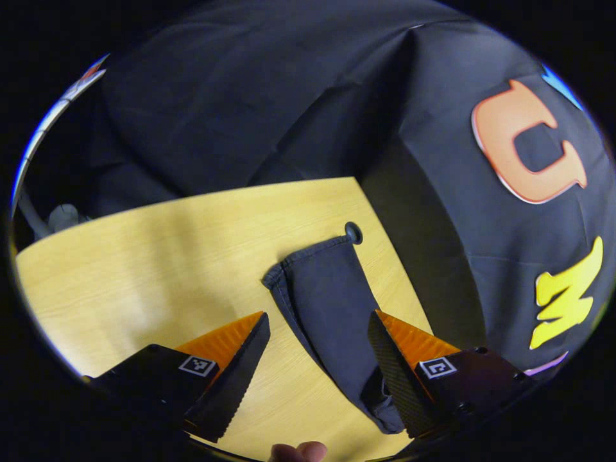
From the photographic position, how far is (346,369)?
9.96 inches

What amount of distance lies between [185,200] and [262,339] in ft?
0.72

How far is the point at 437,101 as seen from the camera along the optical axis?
0.28 meters

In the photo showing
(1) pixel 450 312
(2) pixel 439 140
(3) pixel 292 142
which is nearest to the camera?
(2) pixel 439 140

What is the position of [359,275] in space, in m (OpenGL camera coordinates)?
(0.094, -0.094, -0.365)

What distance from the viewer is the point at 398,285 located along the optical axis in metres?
0.46

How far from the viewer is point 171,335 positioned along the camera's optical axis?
0.16m

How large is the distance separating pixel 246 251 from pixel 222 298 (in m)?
0.08

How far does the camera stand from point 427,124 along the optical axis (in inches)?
12.37

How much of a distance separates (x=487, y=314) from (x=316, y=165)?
2.156 ft

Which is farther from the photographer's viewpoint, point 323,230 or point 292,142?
point 292,142

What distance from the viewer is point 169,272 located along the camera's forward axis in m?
0.19

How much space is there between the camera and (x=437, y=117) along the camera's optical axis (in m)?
0.29

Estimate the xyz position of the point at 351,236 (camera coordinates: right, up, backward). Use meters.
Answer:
(0.089, -0.013, -0.415)

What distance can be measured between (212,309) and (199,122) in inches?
20.70

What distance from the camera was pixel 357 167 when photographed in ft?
1.61

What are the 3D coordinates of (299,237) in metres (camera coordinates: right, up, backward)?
(-0.014, -0.011, -0.336)

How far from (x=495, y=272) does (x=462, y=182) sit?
237 millimetres

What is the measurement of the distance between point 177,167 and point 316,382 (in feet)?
2.44

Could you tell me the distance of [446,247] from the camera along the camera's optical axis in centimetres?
36.9

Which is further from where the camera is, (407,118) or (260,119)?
(260,119)

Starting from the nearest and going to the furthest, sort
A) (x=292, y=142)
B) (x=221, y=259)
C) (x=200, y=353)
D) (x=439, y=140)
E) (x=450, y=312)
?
1. (x=200, y=353)
2. (x=221, y=259)
3. (x=439, y=140)
4. (x=450, y=312)
5. (x=292, y=142)

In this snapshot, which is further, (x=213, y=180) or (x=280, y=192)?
(x=213, y=180)
